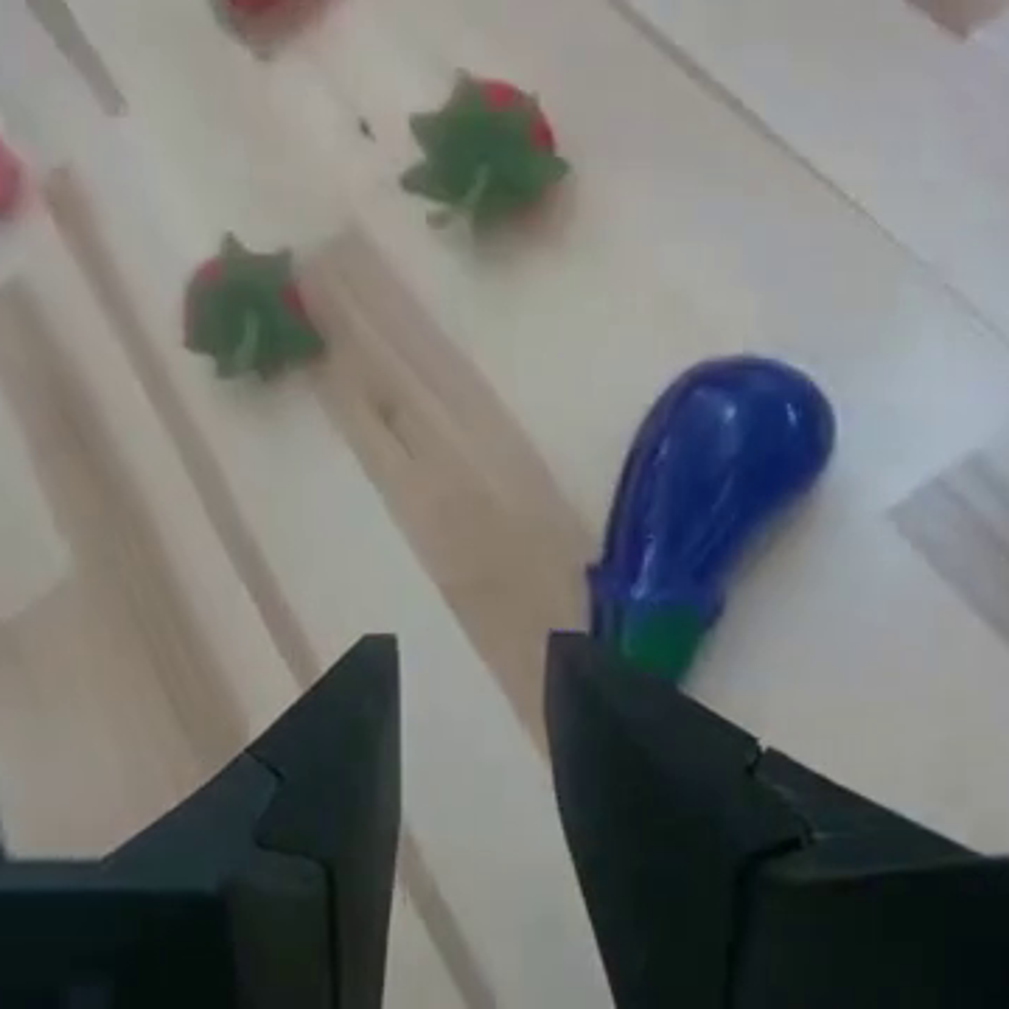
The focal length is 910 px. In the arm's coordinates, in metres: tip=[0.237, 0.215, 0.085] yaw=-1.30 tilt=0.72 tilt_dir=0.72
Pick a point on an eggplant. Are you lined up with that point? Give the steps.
Eggplant: at (704, 505)
Spot straight below the gripper: (601, 712)
Offset right in the picture ≈ 0.026 m
Offset up in the picture ≈ 0.039 m
Picture right, in the arm's axes = (cos(yaw), sin(yaw)) = (cos(-1.30), sin(-1.30)) = (0.267, -0.964)
Picture up, in the arm's axes = (-sin(yaw), cos(yaw)) = (0.964, 0.267)
Move = offset right × picture right + offset up × picture up = 0.026 × (0.267, -0.964) + 0.039 × (0.964, 0.267) = (0.045, -0.015) m
New position = tip + move = (0.237, 0.215) + (0.045, -0.015) = (0.282, 0.200) m
Length of the move = √(0.045² + (-0.015)²) = 0.047 m
Lined up (within 0.02 m)? 0.047 ≥ 0.02, so no
